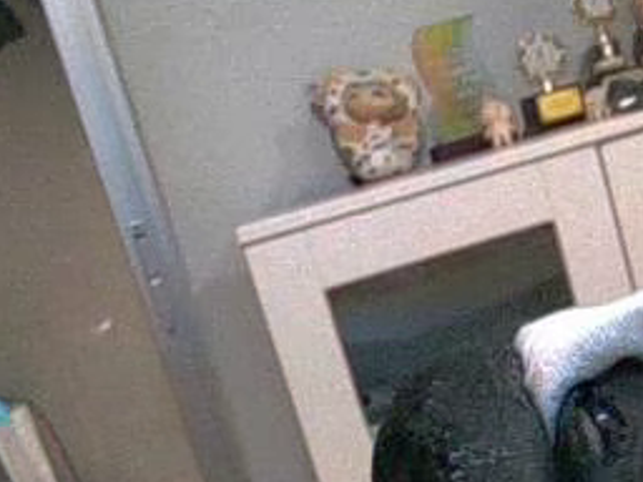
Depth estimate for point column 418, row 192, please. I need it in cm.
The depth is 100.8 centimeters.

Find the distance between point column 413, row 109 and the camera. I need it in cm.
Approximately 132.9 centimeters.

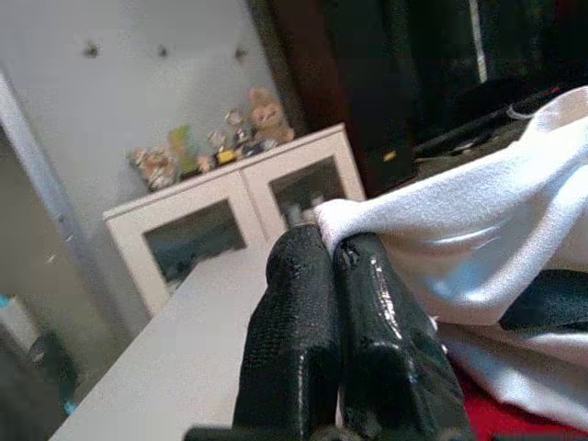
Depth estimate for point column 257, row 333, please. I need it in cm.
The depth is 6.3 centimeters.

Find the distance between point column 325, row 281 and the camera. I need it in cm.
Approximately 7.0 centimeters.

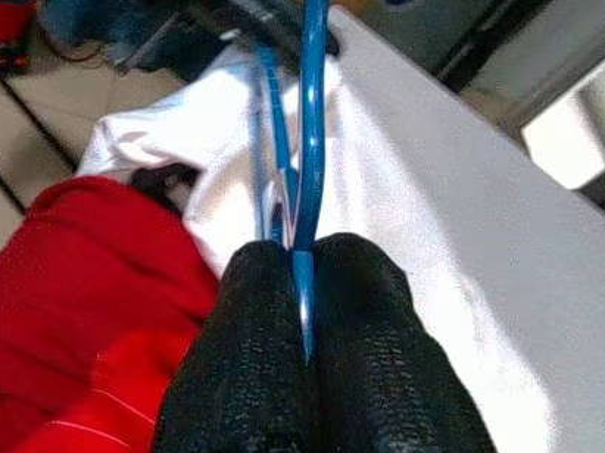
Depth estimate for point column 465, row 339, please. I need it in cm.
The depth is 33.9 centimeters.

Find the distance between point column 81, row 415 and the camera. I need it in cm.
Approximately 20.5 centimeters.

